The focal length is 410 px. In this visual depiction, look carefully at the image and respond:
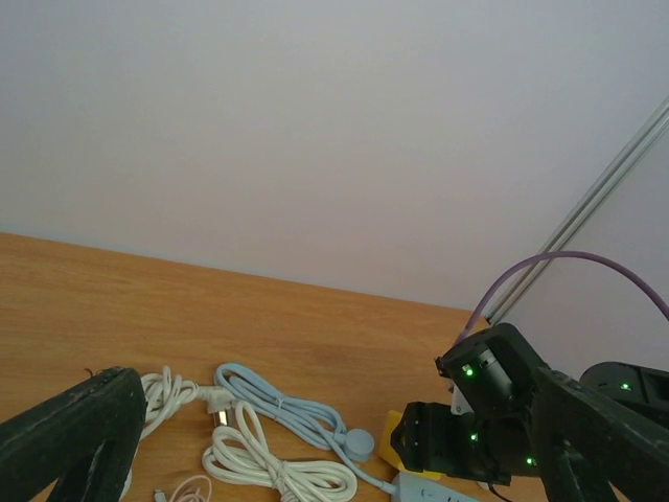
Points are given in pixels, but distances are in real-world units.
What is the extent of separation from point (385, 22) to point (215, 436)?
540 millimetres

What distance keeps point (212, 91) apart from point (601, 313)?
32.64 inches

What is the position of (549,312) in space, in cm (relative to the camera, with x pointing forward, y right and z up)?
(91.3, 49.0, -14.4)

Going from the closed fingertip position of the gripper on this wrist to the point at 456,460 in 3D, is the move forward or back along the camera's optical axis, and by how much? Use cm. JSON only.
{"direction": "forward", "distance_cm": 30.4}

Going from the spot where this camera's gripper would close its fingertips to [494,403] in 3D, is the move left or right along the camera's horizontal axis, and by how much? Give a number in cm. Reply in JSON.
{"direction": "right", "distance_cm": 13.4}

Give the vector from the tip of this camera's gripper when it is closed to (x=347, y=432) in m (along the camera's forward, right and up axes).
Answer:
(0.402, 0.019, -0.191)

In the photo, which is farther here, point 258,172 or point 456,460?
point 258,172

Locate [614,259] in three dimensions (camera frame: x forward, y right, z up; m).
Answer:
(0.822, 0.574, -0.024)

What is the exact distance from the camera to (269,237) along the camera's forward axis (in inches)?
27.32

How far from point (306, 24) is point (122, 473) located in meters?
0.537

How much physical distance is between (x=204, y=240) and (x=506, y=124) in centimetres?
54.5

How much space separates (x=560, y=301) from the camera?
895 mm

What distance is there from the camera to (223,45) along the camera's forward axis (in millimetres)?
498

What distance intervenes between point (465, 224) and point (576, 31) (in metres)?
0.362

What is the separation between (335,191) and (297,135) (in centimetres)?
12.1

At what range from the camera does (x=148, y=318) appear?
54.1cm

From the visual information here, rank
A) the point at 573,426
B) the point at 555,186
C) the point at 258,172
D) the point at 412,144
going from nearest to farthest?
1. the point at 573,426
2. the point at 258,172
3. the point at 412,144
4. the point at 555,186

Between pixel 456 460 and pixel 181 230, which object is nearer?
pixel 456 460

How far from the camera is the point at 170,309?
0.572 metres

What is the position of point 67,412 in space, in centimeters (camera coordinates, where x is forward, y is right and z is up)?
(7.0, -4.6, -2.8)

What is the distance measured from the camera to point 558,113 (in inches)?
28.37

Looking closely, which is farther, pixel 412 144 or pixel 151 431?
pixel 412 144

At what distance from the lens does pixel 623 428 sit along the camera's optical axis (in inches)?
2.54

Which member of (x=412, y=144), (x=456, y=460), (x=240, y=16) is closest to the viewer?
(x=456, y=460)

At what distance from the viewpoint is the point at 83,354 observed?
0.459 metres

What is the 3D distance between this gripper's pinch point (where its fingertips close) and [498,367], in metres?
0.284

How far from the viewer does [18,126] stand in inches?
19.17
